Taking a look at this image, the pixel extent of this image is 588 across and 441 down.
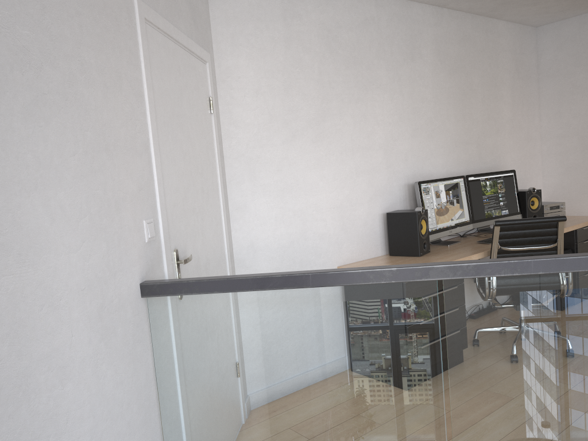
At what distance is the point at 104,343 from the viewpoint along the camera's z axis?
149cm

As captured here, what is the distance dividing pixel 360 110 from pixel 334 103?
0.83 feet

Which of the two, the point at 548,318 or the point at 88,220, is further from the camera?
the point at 548,318

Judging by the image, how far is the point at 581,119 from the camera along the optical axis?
502 centimetres

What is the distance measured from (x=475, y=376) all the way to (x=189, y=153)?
1.54 metres

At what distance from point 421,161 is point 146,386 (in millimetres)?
3041

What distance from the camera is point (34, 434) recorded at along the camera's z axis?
1.15 metres

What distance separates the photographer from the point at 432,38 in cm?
420

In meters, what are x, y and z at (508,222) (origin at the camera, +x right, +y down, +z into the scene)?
(1.44, 0.01, 3.42)

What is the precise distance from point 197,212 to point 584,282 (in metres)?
1.62

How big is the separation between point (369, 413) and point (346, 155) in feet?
7.24

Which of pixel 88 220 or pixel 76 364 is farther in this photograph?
pixel 88 220

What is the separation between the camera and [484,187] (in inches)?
177

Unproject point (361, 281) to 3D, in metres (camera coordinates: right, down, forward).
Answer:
(0.22, 0.20, 1.66)

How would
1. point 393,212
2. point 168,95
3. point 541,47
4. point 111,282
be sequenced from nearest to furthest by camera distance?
point 111,282, point 168,95, point 393,212, point 541,47

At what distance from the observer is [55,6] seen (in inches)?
54.0

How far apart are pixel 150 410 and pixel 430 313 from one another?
1011mm

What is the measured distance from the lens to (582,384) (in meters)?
1.63

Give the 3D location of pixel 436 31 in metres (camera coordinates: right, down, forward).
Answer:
(1.19, -1.57, 4.23)

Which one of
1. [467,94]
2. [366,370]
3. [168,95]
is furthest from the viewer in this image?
[467,94]

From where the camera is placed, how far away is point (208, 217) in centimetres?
260

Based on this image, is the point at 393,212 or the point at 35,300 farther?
the point at 393,212

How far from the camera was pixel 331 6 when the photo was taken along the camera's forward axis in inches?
138
